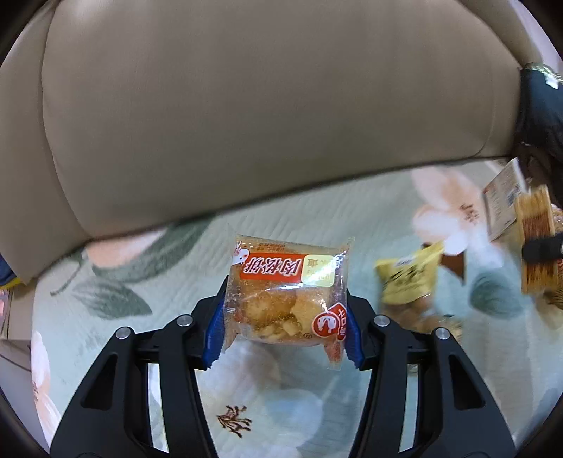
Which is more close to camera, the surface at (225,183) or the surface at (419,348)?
The surface at (419,348) is nearer the lens.
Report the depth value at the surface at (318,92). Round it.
I'd say 16 cm.
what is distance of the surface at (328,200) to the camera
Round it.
It's 22 cm away.
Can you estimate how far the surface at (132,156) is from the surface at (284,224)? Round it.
Around 16 cm, point to point.
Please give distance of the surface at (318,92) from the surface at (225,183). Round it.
Estimated: 12 cm.
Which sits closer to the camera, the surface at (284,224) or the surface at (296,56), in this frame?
The surface at (296,56), I think.
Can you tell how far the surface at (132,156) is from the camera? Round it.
It's roughly 15 cm from the lens.
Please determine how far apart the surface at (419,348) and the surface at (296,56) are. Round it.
roughly 20 cm
